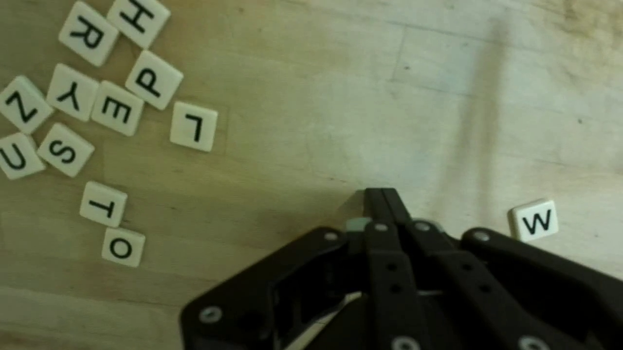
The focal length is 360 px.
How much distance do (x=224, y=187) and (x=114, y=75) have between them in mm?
68

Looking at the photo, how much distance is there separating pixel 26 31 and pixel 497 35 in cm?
19.8

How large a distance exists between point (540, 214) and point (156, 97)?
0.189 meters

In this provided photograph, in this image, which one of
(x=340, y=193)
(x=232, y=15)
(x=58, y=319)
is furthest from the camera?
(x=58, y=319)

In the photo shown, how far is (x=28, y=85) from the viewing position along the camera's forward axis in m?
0.154

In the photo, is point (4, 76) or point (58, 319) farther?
point (58, 319)

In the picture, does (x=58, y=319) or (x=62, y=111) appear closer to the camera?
(x=62, y=111)

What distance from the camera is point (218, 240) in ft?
0.603

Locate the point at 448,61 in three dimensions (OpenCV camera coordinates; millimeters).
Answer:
(58, -50, 154)

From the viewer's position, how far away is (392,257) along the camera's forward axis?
101 mm

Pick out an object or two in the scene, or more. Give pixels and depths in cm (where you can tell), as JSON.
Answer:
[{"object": "partly hidden tile", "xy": [358, 223]}, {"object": "scattered tiles", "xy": [117, 108], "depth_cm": 15.6}, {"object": "pale wooden table", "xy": [302, 160], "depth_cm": 16.9}]

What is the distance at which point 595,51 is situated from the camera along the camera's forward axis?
15.3cm

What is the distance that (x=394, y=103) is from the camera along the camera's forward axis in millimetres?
160

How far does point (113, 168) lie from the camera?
0.171 meters

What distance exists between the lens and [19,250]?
0.185 m

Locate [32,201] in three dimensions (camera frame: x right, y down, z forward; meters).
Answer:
(-0.139, 0.012, 0.176)

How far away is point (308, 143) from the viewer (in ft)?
0.546

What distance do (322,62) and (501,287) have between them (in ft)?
0.359
